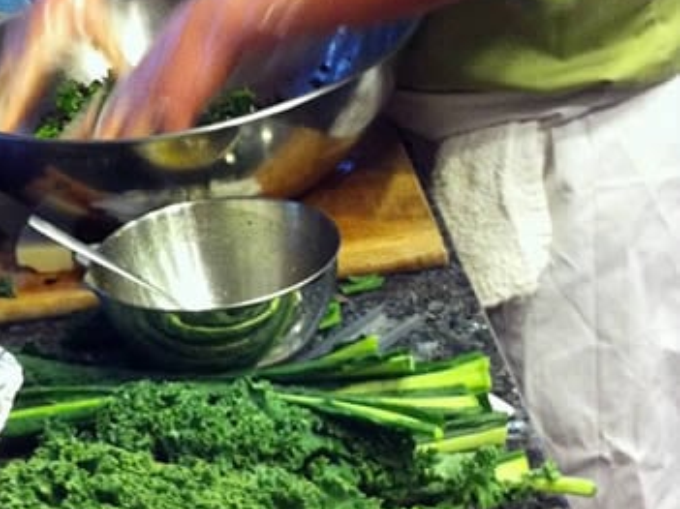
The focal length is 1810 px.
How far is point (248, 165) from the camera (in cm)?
144.3
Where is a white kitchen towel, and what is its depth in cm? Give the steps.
Location: (494, 177)
Endpoints: (489, 93), (502, 302)
Size in pixels = √((502 − 489)² + (302 − 93)²) = 209 px
True size ≈ 17.7 cm
Depth = focal length × true size ÷ size in pixels = 1810 × 17.7 ÷ 209 = 153.3 cm
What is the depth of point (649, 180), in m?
1.52
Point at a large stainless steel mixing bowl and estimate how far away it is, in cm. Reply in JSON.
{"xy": [169, 161], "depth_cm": 140.5}
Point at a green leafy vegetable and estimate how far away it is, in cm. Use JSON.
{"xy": [247, 504], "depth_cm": 109.9}
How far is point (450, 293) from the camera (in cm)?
142.5
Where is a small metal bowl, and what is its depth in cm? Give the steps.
Location: (221, 281)
Endpoints: (101, 300), (336, 264)
Size in pixels = √((336 − 101)² + (300 − 264)²) = 238 px
True size ≈ 18.1 cm
Depth = focal length × true size ÷ size in pixels = 1810 × 18.1 ÷ 238 = 137.7 cm
